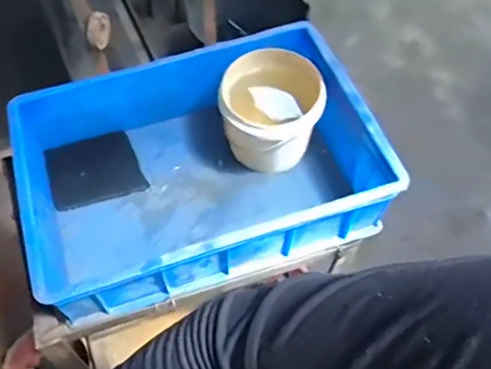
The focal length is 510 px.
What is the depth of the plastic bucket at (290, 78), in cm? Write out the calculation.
Opposite edges: (272, 48), (272, 173)
Real size: about 20.4 cm
Size in pixels = 173 - 48 = 125 px
Distance = focal length * real size / size in pixels = 510 * 20.4 / 125 = 83.2 cm
